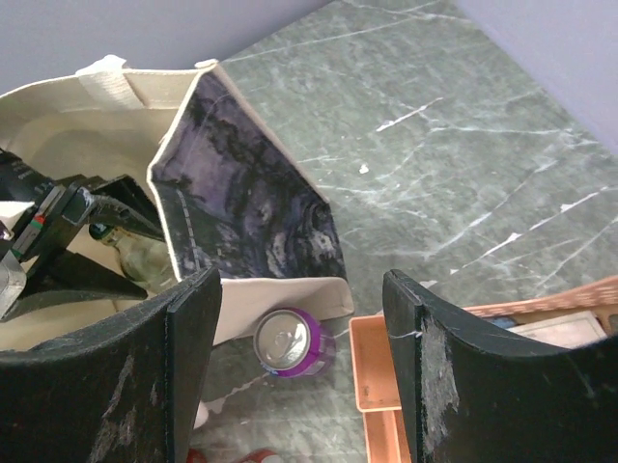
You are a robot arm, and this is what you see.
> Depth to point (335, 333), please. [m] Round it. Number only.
0.45
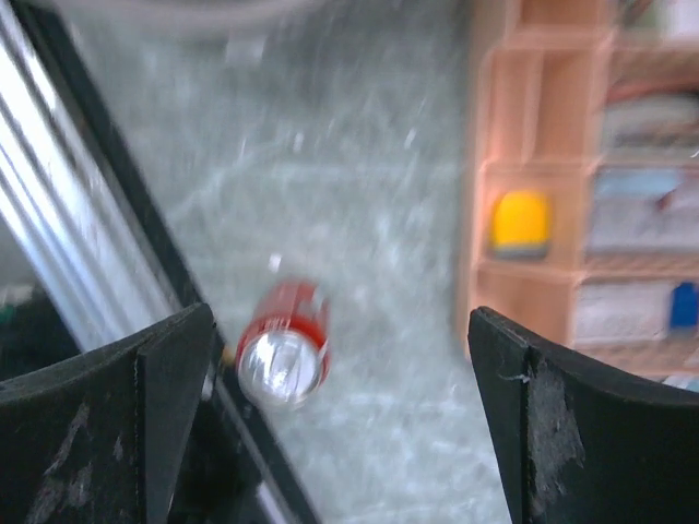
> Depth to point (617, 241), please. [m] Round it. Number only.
0.38
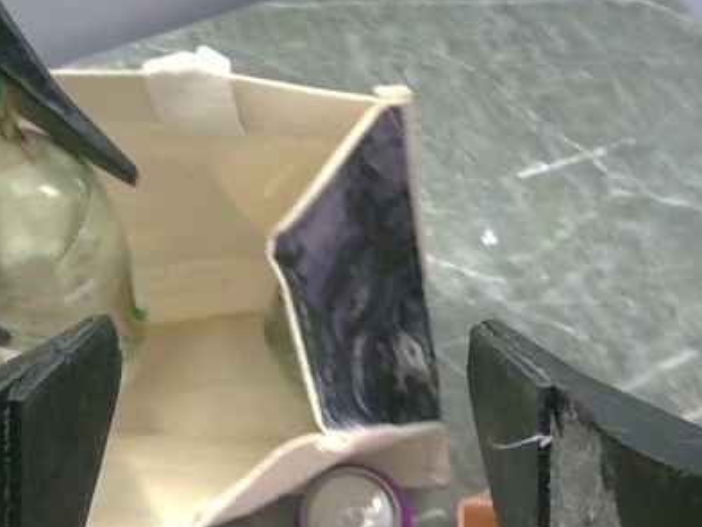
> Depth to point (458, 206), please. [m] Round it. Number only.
0.59
